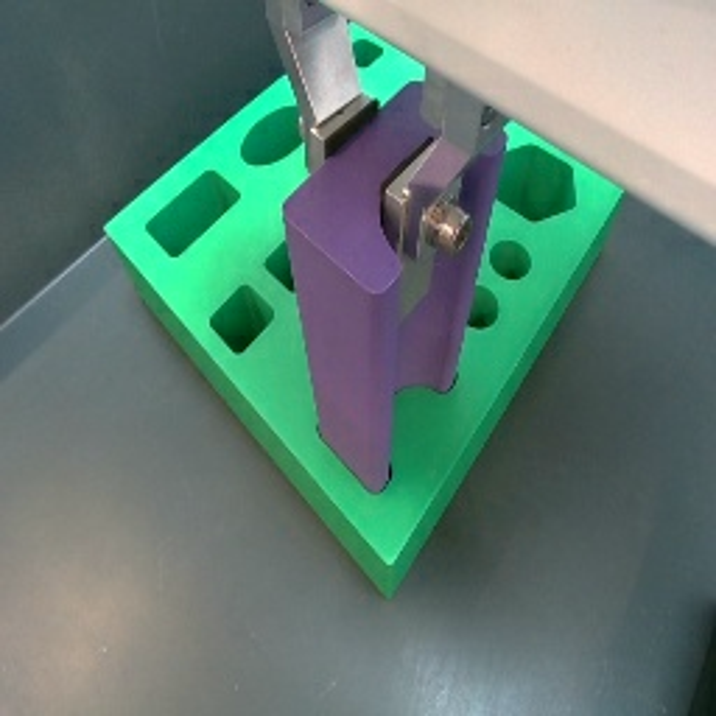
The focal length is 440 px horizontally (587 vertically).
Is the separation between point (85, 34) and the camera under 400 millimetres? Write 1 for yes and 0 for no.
1
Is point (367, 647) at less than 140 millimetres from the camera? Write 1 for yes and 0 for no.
0
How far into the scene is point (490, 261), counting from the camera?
Its depth is about 243 millimetres.
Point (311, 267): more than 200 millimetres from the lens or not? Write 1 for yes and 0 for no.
0
